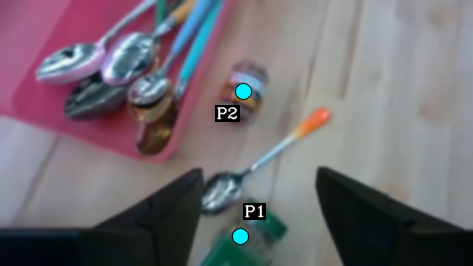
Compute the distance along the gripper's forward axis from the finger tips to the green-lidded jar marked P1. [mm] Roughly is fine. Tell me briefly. Around 51 millimeters forward.
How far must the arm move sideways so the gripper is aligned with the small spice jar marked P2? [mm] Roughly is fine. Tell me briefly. Should be 6 millimeters to the left.
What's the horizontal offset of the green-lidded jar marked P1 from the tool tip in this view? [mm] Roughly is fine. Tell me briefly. Maybe 9 millimeters to the left.
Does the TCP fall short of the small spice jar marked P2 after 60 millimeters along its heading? Yes.
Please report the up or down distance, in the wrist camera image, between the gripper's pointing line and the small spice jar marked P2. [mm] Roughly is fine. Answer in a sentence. I'd say 19 millimeters up.
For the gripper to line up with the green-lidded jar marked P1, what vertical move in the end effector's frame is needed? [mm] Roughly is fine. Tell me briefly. Approximately 81 millimeters down.
